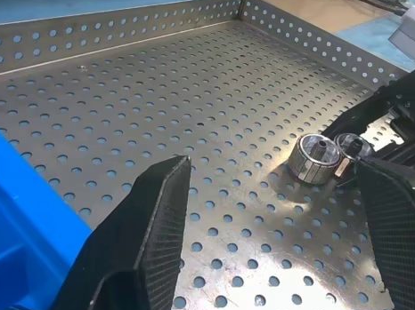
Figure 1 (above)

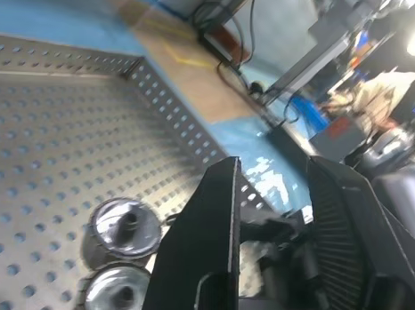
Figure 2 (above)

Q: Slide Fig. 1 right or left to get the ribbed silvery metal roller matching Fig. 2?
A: left
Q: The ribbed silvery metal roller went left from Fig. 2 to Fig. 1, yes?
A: no
